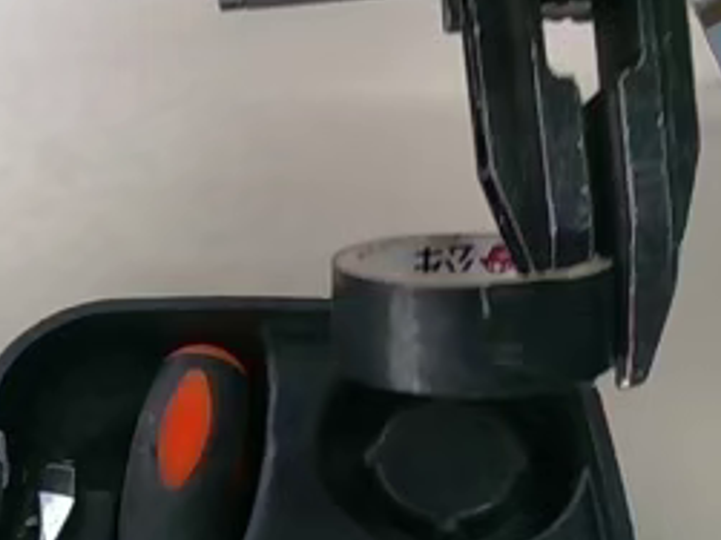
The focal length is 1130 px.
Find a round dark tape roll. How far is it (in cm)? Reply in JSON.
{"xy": [438, 317], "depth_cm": 18.6}
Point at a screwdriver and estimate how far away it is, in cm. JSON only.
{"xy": [182, 489], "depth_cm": 23.3}
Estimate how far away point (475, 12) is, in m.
0.183
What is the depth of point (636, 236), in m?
0.186
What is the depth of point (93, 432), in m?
0.248
